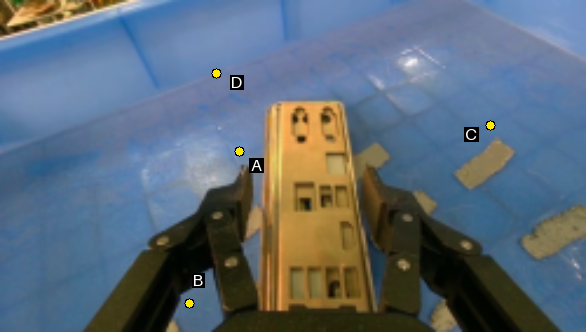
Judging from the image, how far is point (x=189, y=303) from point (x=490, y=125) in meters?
0.272 metres.
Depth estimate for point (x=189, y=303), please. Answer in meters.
0.189 metres.
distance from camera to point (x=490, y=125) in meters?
0.255 metres.
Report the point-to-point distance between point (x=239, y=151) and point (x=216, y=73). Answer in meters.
0.116 metres.
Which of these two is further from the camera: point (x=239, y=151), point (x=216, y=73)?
Point (x=216, y=73).
